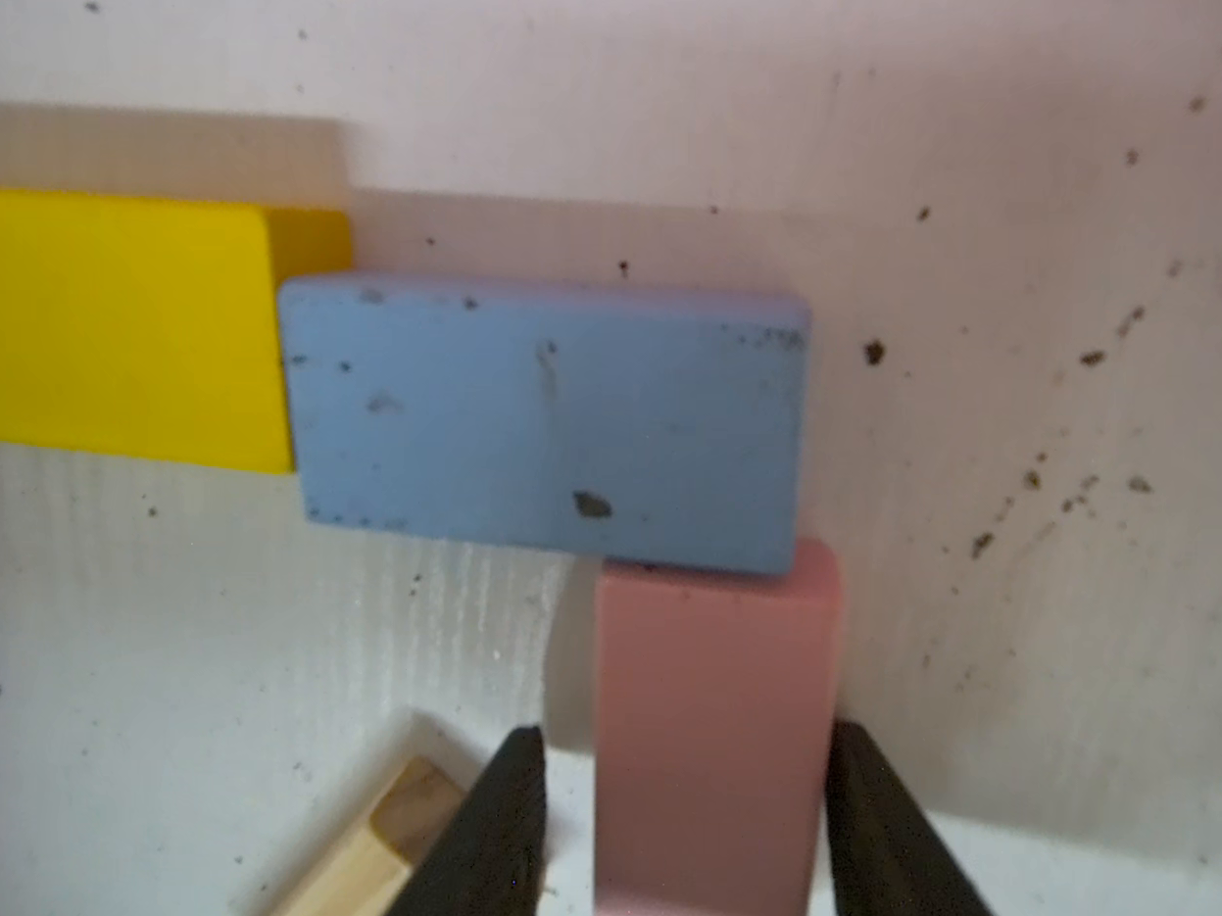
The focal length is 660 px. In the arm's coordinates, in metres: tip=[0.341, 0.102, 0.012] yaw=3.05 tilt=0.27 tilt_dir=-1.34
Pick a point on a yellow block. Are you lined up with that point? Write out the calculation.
Yellow block: pixel (60, 322)
Going straight down, the gripper lands at: (678, 775)
Gap right in the image ≈ -0.075 m
Gap up in the image ≈ 0.060 m
Image right, in the arm's axes = (cos(yaw), sin(yaw)) = (cos(3.05), sin(3.05)) = (-0.996, 0.091)
Image up, in the arm's axes = (-sin(yaw), cos(yaw)) = (-0.091, -0.996)
Move = gap right * image right + gap up * image up = -0.075 * (-0.996, 0.091) + 0.060 * (-0.091, -0.996) = (0.069, -0.067) m
Goal = tip + move = (0.341, 0.102) + (0.069, -0.067) = (0.410, 0.035) m
Distance to move = sqrt(0.069^2 + (-0.067)^2) = 0.096 m
Lined up (within 0.02 m)? 0.096 >= 0.02, so no
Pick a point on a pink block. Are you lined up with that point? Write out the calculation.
Pink block: pixel (711, 737)
Going straight down, the gripper lands at: (678, 775)
Gap right in the image ≈ 0.006 m
Gap up in the image ≈ 0.015 m
Image right, in the arm's axes = (cos(yaw), sin(yaw)) = (cos(3.05), sin(3.05)) = (-0.996, 0.091)
Image up, in the arm's axes = (-sin(yaw), cos(yaw)) = (-0.091, -0.996)
Move = gap right * image right + gap up * image up = 0.006 * (-0.996, 0.091) + 0.015 * (-0.091, -0.996) = (-0.007, -0.014) m
Goal = tip + move = (0.341, 0.102) + (-0.007, -0.014) = (0.334, 0.088) m
Distance to move = sqrt((-0.007)^2 + (-0.014)^2) = 0.016 m
Lined up (within 0.02 m)? 0.016 < 0.02, so yes
